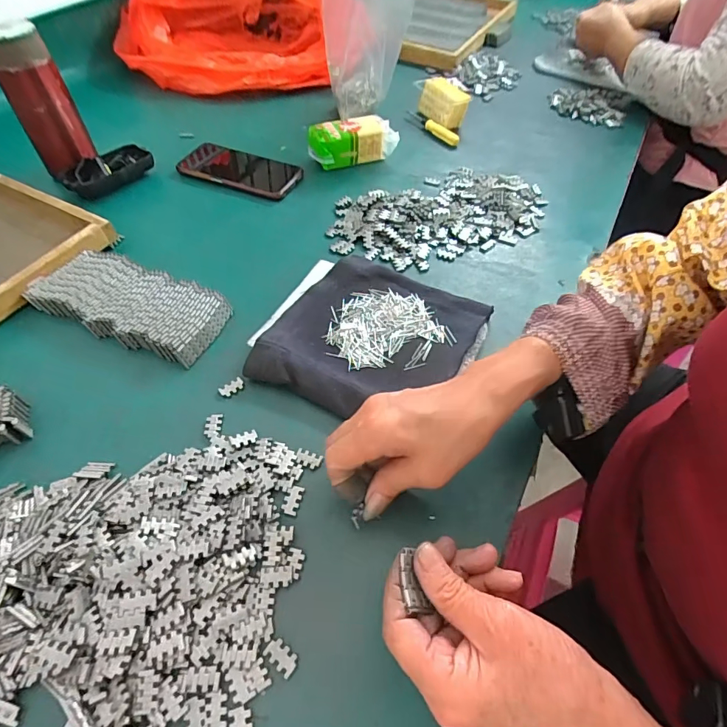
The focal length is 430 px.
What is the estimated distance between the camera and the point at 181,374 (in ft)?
1.324

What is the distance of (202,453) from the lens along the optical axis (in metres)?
0.350

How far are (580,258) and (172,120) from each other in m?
0.650

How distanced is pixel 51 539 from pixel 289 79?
73.9cm

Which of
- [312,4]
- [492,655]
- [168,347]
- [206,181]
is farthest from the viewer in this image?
[312,4]

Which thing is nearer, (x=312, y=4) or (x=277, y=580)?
(x=277, y=580)

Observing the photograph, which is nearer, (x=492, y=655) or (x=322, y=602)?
(x=492, y=655)

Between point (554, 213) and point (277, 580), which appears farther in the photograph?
point (554, 213)

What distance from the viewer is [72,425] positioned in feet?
1.237

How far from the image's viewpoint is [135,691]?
0.257 m

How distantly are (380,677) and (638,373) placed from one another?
11.03 inches

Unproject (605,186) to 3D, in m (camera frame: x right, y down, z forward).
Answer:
(0.334, -0.244, 0.583)

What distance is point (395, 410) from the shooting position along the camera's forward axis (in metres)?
0.283

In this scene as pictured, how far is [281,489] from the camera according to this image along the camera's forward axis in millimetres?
335

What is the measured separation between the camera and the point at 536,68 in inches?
30.85

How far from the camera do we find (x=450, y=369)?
395 mm

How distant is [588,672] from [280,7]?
1095mm

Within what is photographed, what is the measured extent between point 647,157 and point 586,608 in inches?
29.20

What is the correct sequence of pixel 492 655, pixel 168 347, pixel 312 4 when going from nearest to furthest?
pixel 492 655
pixel 168 347
pixel 312 4

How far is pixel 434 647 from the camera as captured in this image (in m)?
0.228

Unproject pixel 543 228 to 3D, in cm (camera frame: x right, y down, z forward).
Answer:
(22.5, -16.9, 53.2)

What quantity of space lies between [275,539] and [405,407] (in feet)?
0.436

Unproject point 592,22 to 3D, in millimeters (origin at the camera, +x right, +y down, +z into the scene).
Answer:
(405, -602, 747)
